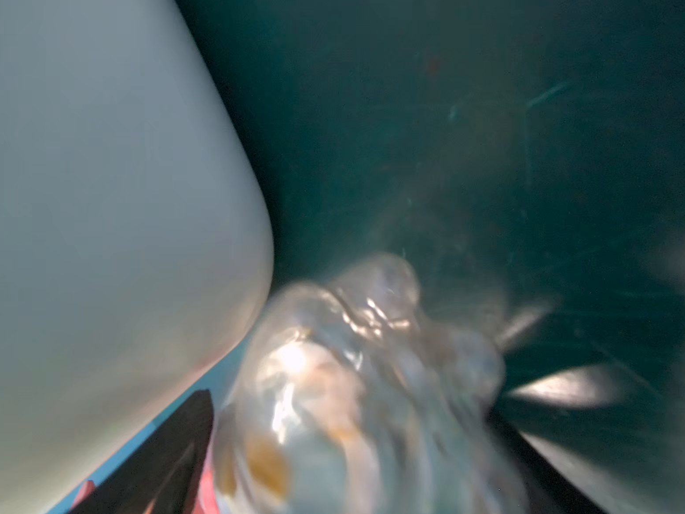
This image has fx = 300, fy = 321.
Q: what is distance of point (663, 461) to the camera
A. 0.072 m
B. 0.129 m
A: A
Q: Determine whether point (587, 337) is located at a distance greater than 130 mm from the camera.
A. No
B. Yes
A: A
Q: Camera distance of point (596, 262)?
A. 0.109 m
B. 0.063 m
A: B
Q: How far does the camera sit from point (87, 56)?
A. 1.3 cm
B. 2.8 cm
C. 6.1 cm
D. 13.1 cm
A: C
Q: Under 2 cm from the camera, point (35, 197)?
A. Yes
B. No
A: B
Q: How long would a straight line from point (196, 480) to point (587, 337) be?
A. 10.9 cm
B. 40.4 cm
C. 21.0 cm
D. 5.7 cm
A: A
